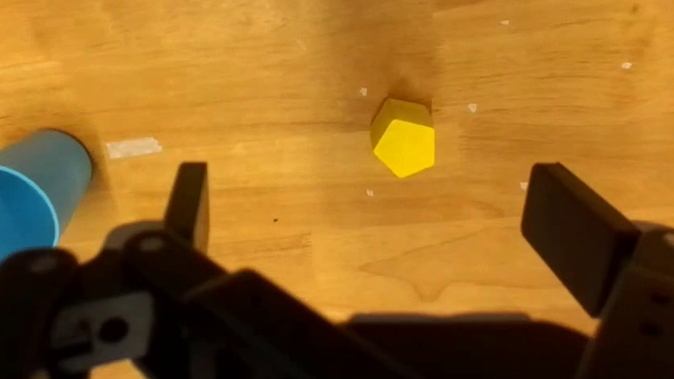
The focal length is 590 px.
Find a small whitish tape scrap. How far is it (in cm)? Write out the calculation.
Pixel: (134, 147)
Opposite edges: (107, 151), (159, 144)
Size in the image = √((159 - 107)² + (151 - 144)²) = 52 px
Physical size ≈ 4.0 cm
Distance = focal length × physical size / size in the image = 590 × 4.0 / 52 = 45.4 cm
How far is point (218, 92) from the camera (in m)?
0.41
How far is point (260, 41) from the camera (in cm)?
39.1
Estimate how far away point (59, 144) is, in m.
0.41
